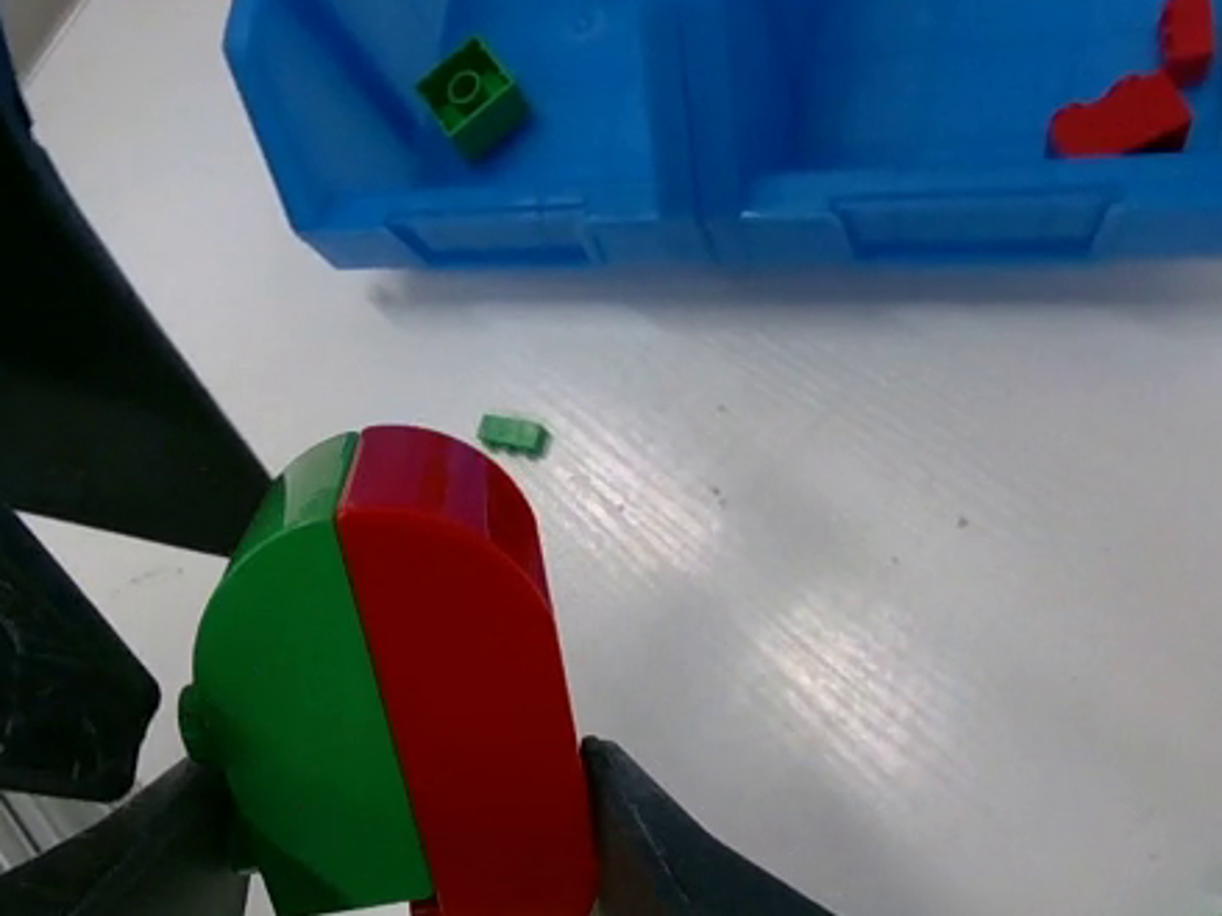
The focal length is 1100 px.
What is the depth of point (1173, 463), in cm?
31.9
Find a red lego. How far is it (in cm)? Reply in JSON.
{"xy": [1145, 115], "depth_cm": 30.4}
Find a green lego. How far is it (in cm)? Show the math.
Pixel: (471, 90)
Opposite edges: (444, 62), (505, 138)
Size in pixels = sqrt((505 - 444)**2 + (138 - 62)**2) = 97 px
Real size ~ 3.9 cm
Depth = focal length * real size / size in pixels = 1100 * 3.9 / 97 = 44.2 cm
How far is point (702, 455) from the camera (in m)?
0.379
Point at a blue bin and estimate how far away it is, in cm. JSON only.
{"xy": [730, 115], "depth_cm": 30.9}
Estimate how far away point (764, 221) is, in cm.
32.9
